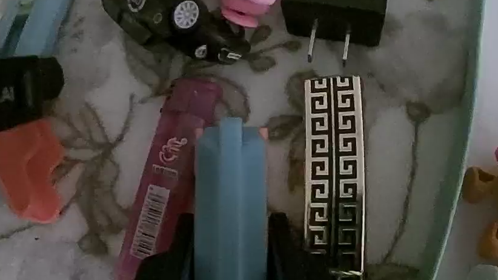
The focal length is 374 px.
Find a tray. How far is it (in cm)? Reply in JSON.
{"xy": [473, 76], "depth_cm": 9.8}
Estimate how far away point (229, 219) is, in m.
0.096
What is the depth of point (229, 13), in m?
0.135
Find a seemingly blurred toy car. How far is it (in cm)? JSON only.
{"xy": [164, 7], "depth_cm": 12.7}
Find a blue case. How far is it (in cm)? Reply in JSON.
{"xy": [228, 234], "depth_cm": 9.5}
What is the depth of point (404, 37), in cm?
13.5
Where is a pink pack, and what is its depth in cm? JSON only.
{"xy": [164, 179], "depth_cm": 12.8}
